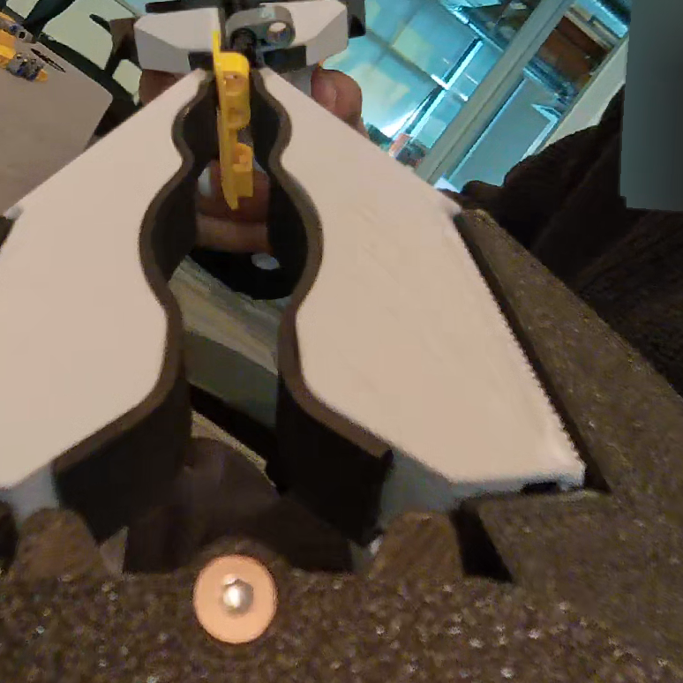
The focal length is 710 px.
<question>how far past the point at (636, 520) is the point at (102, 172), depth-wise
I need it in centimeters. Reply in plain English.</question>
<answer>2.4 cm, approximately.</answer>
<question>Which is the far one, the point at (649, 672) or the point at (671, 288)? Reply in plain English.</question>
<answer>The point at (671, 288).</answer>
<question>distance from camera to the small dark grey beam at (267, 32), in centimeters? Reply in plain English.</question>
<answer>The small dark grey beam at (267, 32) sits about 14.7 cm away.</answer>
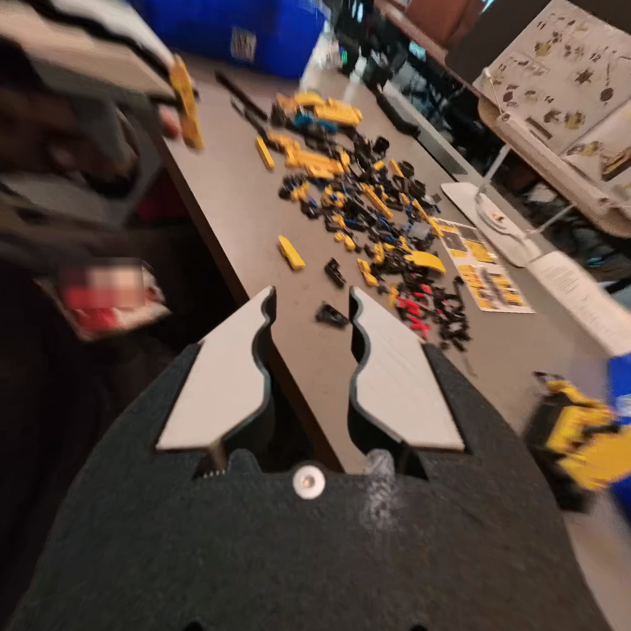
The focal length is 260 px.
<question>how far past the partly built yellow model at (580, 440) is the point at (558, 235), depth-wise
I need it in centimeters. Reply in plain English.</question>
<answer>283.4 cm, approximately.</answer>
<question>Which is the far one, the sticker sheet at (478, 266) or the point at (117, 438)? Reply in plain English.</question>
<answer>The sticker sheet at (478, 266).</answer>
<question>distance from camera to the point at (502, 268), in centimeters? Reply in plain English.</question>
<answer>The point at (502, 268) sits about 46.5 cm away.</answer>
